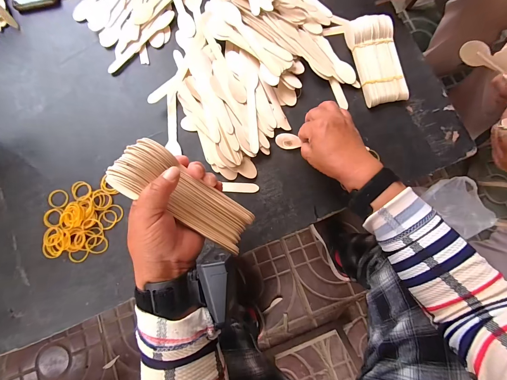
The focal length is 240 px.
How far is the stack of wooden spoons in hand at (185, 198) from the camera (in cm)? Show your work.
Edges: (118, 157), (247, 225)
Real size ≈ 16.0 cm
Apparent size = √((247 - 118)² + (225 - 157)²) = 146 px
Depth = focal length × real size / apparent size = 240 × 16.0 / 146 = 26.3 cm
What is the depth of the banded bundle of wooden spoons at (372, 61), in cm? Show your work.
Edges: (365, 15), (386, 103)
Real size ≈ 15.6 cm
Apparent size = √((386 - 365)² + (103 - 15)²) = 90 px
Depth = focal length × real size / apparent size = 240 × 15.6 / 90 = 41.6 cm
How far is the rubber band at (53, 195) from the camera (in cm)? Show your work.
Edges: (47, 198), (69, 198)
Real size ≈ 3.3 cm
Apparent size = 69 - 47 = 22 px
Depth = focal length × real size / apparent size = 240 × 3.3 / 22 = 36.0 cm
